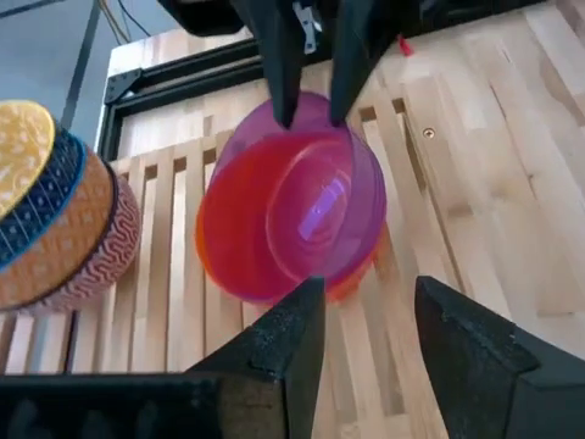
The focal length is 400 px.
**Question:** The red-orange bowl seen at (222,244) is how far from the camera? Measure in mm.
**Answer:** 252

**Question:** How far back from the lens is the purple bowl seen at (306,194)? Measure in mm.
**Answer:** 267

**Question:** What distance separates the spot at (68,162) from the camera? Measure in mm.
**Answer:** 242

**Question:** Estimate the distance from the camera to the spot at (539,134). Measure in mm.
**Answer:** 436

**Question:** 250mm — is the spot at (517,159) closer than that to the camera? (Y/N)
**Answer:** N.

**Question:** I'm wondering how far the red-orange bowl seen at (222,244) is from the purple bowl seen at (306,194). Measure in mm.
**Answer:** 64

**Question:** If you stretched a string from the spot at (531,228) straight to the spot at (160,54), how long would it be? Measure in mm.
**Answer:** 638

